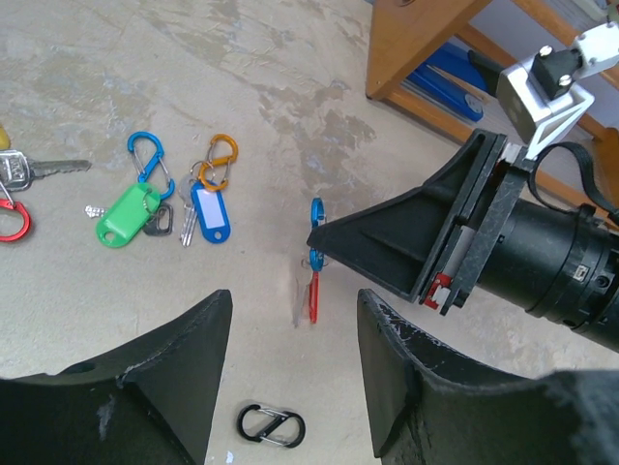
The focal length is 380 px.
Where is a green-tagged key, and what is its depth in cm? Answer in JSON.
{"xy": [132, 210], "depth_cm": 24.5}
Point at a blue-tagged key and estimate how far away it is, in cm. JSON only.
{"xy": [209, 205], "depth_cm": 27.4}
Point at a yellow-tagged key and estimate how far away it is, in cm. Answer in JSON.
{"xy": [5, 142], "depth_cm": 22.4}
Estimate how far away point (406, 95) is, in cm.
39.1
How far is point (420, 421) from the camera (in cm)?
6.6
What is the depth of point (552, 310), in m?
0.19
